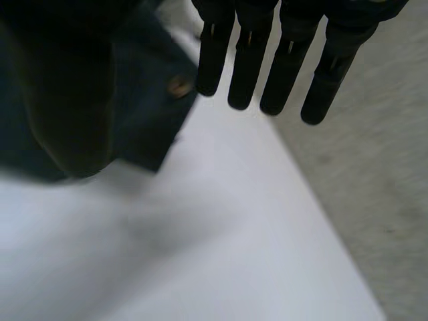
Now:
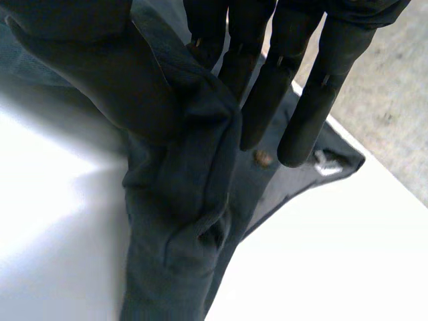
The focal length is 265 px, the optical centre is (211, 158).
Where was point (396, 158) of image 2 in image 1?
[325, 193]
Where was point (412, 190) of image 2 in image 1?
[332, 222]
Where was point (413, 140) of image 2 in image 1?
[340, 182]
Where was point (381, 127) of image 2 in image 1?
[319, 165]
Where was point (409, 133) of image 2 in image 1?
[338, 175]
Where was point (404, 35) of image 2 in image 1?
[349, 94]
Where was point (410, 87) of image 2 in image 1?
[346, 137]
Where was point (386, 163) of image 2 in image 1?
[317, 195]
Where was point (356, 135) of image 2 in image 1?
[299, 167]
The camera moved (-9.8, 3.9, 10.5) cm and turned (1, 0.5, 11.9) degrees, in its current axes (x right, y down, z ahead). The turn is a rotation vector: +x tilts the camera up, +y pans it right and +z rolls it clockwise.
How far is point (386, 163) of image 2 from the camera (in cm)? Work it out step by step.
Same point in image 1: (317, 195)
Lens distortion: small
With the camera's turn undone = (317, 195) rotated by (-1, -0.5, -11.9) degrees = (320, 177)
Disparity in x = 320 - 386 = -66 px
Pixels from centre = 320 - 211 = 109 px
Depth = (focal length * move right - pixels from centre * move ahead) / disparity = (265 * (-9.8) - 109 * 10.5) / (-66) = (-2597 - 1144.5) / (-66) = -3741.5 / (-66) = 56.7 cm
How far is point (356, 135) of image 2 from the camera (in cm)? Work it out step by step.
Same point in image 1: (299, 167)
Lens distortion: small
With the camera's turn undone = (299, 167) rotated by (-1, -0.5, -11.9) degrees = (297, 154)
Disparity in x = 297 - 356 = -59 px
Pixels from centre = 297 - 211 = 86 px
Depth = (focal length * move right - pixels from centre * move ahead) / disparity = (265 * (-9.8) - 86 * 10.5) / (-59) = (-2597 - 903) / (-59) = -3500 / (-59) = 59.3 cm
